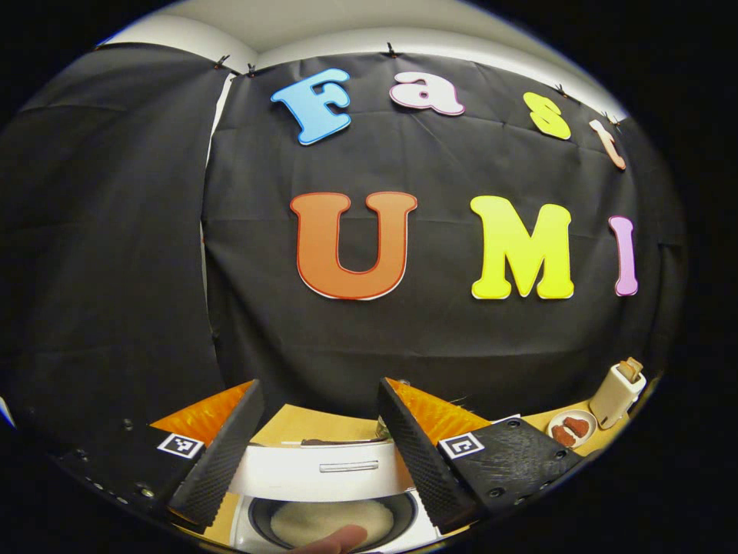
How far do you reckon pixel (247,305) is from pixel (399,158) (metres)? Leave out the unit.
0.597

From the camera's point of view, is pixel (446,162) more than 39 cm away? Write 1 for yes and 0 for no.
1

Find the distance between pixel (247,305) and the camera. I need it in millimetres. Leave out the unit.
597

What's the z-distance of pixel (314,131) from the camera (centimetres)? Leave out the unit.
56.4

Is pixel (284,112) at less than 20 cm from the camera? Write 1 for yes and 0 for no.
0

